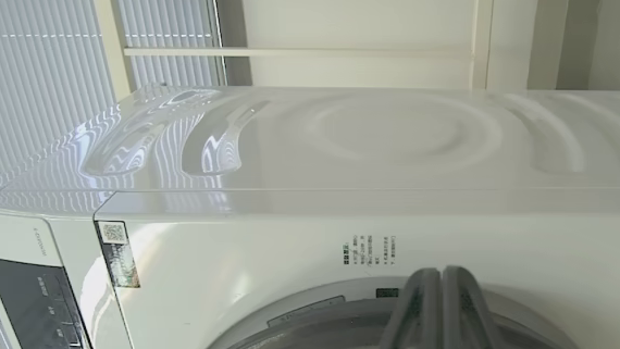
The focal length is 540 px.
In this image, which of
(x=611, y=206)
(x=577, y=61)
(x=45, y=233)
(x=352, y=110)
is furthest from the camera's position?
(x=577, y=61)

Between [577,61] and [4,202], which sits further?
[577,61]

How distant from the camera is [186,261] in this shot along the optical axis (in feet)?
1.486

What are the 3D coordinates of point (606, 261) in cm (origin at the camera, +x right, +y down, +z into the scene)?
(24.7, 7.3, 40.9)

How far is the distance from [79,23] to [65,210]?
0.899 meters

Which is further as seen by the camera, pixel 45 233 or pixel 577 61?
pixel 577 61

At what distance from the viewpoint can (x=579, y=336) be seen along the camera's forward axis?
0.450m

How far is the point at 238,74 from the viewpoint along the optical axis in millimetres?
1224

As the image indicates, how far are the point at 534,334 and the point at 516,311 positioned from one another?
0.023 metres

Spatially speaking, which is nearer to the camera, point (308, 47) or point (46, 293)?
point (46, 293)

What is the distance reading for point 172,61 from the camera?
122.3cm

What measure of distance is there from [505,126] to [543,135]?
0.041m

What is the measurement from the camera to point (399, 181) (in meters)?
0.453

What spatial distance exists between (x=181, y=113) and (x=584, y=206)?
0.434 meters

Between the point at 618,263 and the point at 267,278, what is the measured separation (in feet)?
0.968

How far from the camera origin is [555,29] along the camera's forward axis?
3.333 feet

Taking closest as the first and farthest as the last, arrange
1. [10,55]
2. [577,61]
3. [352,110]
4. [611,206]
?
[611,206] < [352,110] < [577,61] < [10,55]

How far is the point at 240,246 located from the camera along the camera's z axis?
0.438 m

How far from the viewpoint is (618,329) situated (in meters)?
0.441

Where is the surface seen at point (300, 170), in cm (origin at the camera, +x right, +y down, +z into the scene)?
(-0.7, -0.4, 48.5)

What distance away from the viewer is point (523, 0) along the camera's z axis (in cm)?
109.3

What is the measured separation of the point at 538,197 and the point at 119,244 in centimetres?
33.9

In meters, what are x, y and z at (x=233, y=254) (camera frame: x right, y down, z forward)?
(-0.059, 0.064, 0.443)
